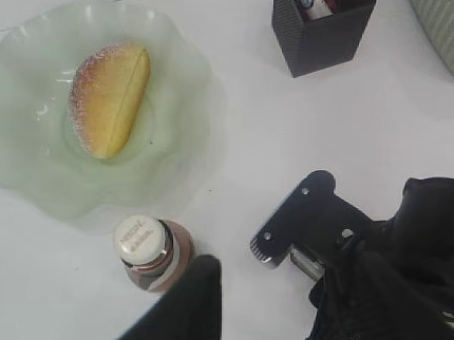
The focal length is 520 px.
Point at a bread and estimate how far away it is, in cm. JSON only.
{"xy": [111, 79], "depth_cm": 48.3}
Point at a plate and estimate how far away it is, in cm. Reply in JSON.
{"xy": [34, 156], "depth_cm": 49.4}
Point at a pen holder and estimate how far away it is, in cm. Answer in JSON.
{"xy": [315, 44], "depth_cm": 50.3}
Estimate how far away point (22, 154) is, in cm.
48.6
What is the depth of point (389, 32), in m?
0.588
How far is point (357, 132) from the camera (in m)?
0.547
